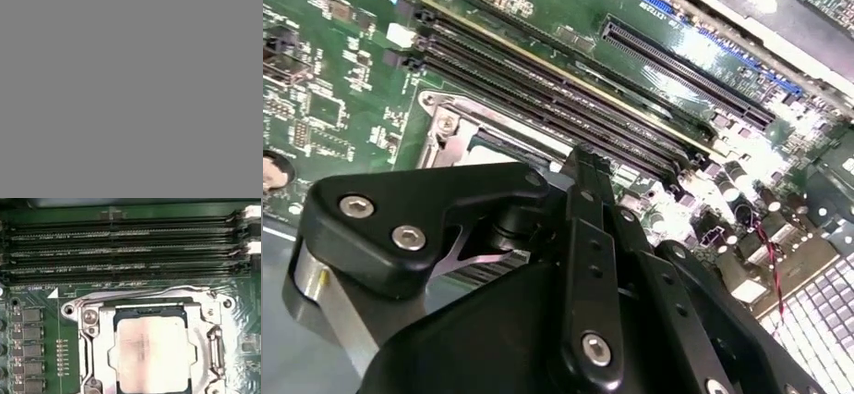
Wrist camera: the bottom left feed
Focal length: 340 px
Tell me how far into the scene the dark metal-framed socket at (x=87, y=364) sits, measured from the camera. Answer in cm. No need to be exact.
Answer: About 19 cm from the camera.
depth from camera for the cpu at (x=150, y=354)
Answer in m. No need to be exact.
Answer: 0.19 m.
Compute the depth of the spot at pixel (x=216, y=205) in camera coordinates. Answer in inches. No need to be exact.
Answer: Close to 8 in.
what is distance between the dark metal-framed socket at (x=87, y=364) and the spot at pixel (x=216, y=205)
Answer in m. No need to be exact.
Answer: Roughly 0.12 m.
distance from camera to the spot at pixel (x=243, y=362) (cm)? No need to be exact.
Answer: Somewhere near 20 cm.
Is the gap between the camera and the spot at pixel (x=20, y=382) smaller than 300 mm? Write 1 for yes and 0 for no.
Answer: 1
